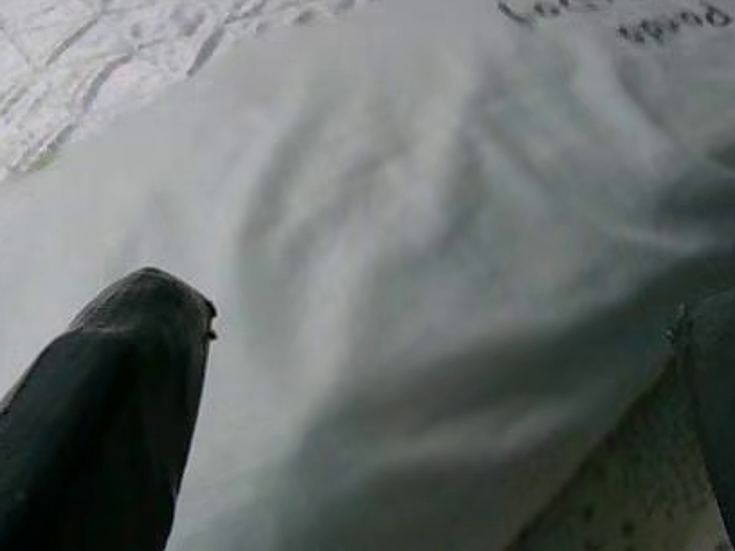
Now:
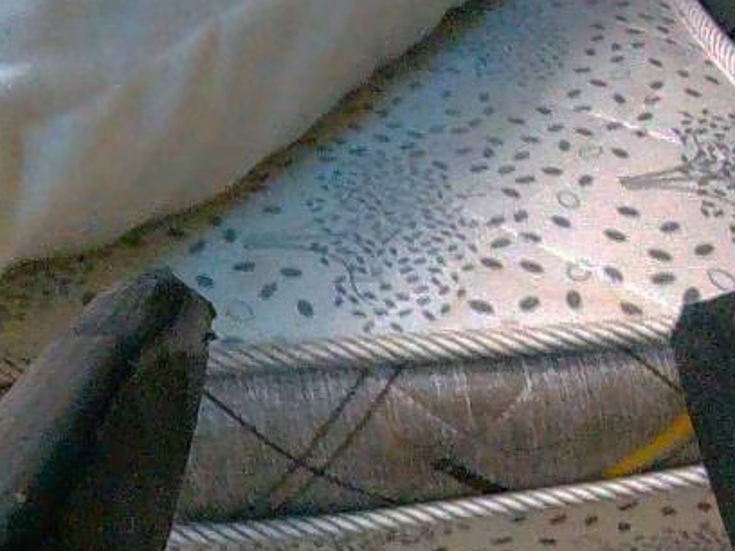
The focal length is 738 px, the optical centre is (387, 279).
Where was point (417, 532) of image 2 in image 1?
out of view
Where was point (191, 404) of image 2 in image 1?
on the gripper
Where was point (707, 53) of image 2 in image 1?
out of view
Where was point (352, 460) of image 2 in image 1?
out of view
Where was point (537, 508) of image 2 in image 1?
out of view
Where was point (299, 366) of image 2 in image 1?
out of view
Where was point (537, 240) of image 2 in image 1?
out of view
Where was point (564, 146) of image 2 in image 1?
out of view
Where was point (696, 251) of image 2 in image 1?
out of view
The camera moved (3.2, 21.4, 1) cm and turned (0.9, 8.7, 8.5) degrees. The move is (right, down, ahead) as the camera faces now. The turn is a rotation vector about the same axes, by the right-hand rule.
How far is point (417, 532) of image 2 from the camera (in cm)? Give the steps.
Same point in image 1: out of view, so can't triangulate
Depth ~ 28.4 cm
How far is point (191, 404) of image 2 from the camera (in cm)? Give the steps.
Same point in image 1: it moves with the camera, so can't triangulate
Depth ~ 9.5 cm
